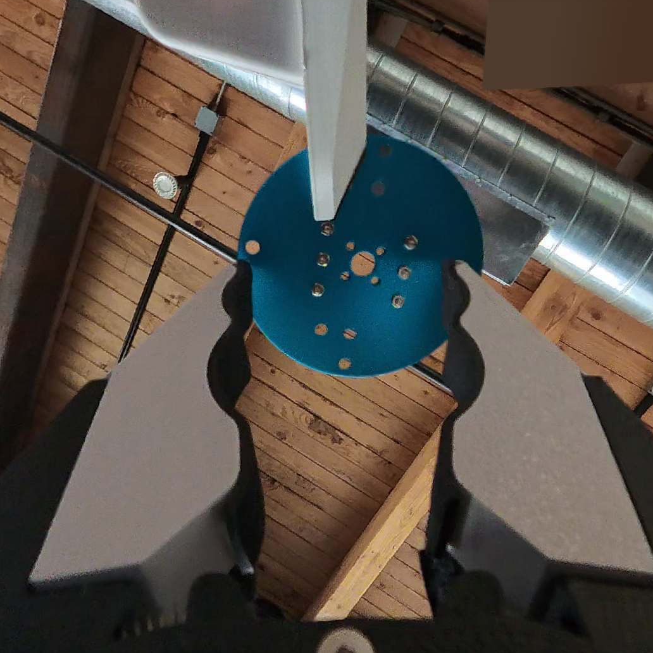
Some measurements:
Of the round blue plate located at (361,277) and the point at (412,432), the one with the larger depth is the point at (412,432).
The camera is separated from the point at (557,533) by 0.07 m.
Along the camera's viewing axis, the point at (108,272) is 2.89 m out.
